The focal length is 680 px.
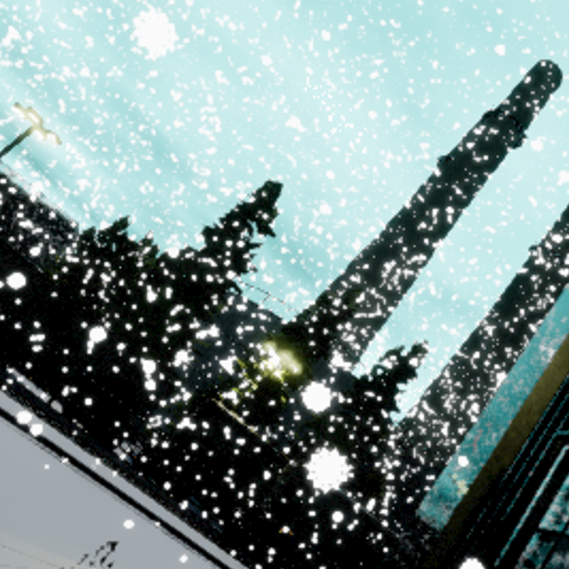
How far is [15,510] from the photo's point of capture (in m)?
10.4

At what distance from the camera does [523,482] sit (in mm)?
4764

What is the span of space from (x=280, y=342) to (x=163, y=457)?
33.8ft

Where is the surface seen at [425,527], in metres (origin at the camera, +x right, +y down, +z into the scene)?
(1.13, 1.94, 5.23)

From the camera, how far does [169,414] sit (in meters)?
47.2

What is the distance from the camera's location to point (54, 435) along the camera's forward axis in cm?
2353

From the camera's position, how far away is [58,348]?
32402mm

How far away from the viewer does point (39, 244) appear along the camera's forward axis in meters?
45.6

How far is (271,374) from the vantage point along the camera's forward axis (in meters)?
40.1

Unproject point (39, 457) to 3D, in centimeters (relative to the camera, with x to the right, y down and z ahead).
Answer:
(-578, 431, 1825)

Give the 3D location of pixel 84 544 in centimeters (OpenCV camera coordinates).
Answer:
(-301, 412, 1145)

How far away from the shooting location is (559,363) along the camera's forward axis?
5401mm

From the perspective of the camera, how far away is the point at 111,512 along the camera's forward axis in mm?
17864

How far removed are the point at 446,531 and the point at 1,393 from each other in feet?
72.9
